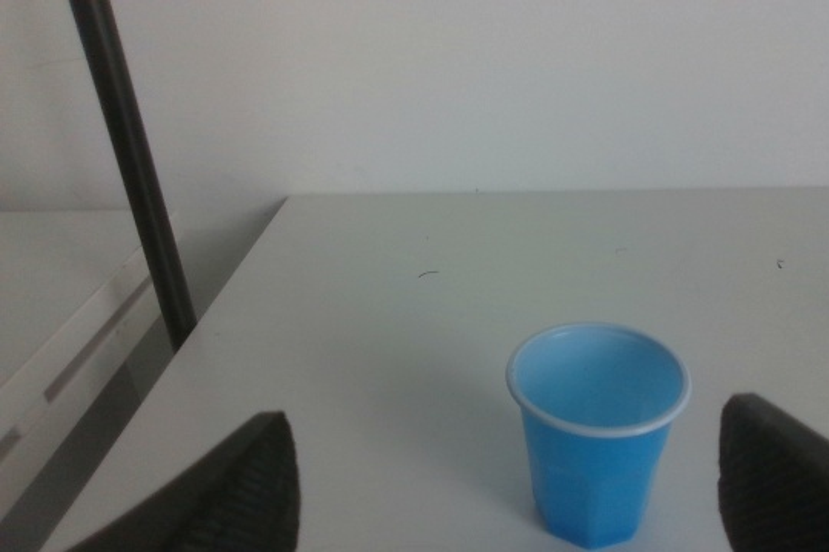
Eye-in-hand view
Would moving the gripper 10 cm in its pointing direction leave it still before the dark vertical pole seen at <135, 169>?
Answer:
yes
Where's the dark vertical pole seen at <135, 169> relative to the claw, left or right?
Answer:
left
